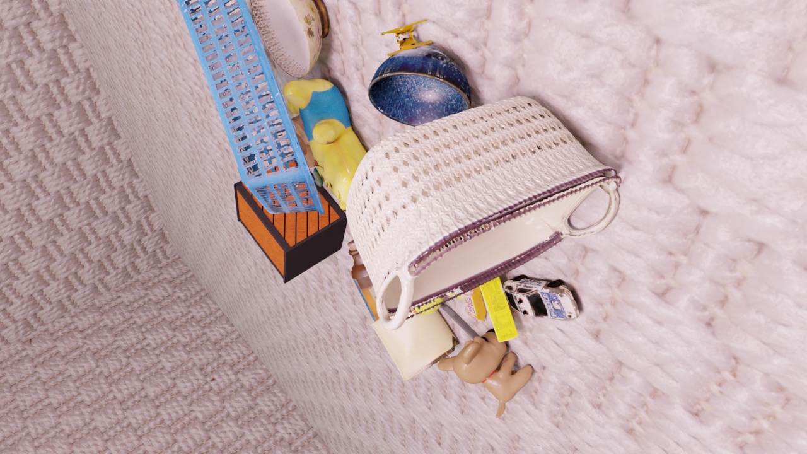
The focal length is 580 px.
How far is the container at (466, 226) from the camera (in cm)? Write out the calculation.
Endpoints: (373, 287), (617, 171)
Real span ≈ 25.6 cm
Span in the image = sqrt((617 - 373)^2 + (287 - 171)^2) = 270 px
Distance = focal length * real span / span in the image = 580 * 25.6 / 270 = 55.0 cm
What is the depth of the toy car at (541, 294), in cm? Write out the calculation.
Endpoints: (503, 290), (577, 299)
Real span ≈ 9.1 cm
Span in the image = sqrt((577 - 503)^2 + (299 - 290)^2) = 75 px
Distance = focal length * real span / span in the image = 580 * 9.1 / 75 = 70.4 cm
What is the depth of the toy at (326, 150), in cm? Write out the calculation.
Endpoints: (289, 82), (345, 211)
Real span ≈ 21.4 cm
Span in the image = sqrt((345 - 289)^2 + (211 - 82)^2) = 141 px
Distance = focal length * real span / span in the image = 580 * 21.4 / 141 = 88.0 cm
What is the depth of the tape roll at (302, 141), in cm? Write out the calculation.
Endpoints: (294, 116), (312, 167)
Real span ≈ 9.7 cm
Span in the image = sqrt((312 - 294)^2 + (167 - 116)^2) = 54 px
Distance = focal length * real span / span in the image = 580 * 9.7 / 54 = 104.2 cm
